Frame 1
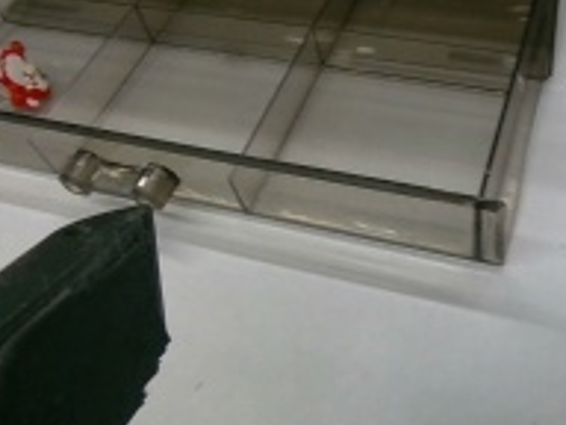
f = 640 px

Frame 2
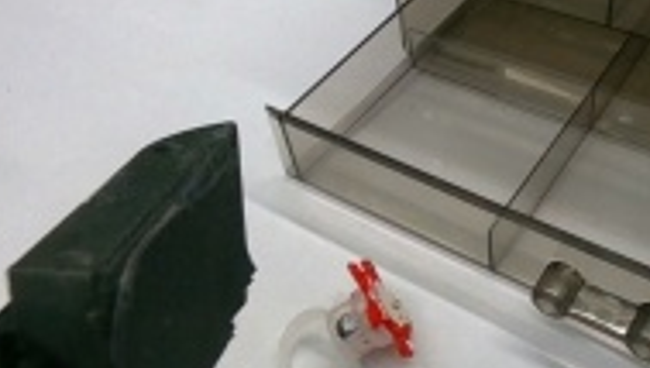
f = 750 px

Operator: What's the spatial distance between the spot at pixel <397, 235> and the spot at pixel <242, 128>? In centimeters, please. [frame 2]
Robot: 7.9 cm
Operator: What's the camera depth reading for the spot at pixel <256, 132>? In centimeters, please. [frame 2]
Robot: 27.3 cm
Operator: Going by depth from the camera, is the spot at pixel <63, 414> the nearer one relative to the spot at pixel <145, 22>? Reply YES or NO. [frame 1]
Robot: YES
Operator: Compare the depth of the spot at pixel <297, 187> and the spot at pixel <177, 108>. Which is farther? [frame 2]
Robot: the spot at pixel <177, 108>
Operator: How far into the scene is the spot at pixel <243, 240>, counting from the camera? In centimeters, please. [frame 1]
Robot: 20.1 cm
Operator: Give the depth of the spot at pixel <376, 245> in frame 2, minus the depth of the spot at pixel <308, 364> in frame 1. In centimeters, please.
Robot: 5.4 cm
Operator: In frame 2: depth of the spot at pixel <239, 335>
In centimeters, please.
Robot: 21.3 cm
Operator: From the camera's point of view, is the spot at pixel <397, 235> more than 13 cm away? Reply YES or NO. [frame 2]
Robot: YES
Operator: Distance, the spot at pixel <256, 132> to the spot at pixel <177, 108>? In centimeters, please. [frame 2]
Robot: 3.6 cm
